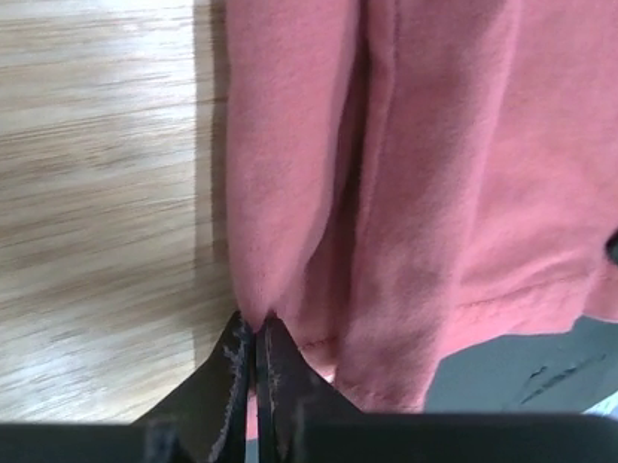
### Does the TCP fall short of the red cloth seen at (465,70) after 70 millimeters along its heading?
no

### left or right of the jaws: the red cloth
Use a full sentence.
Relative to the gripper, the red cloth is on the right.

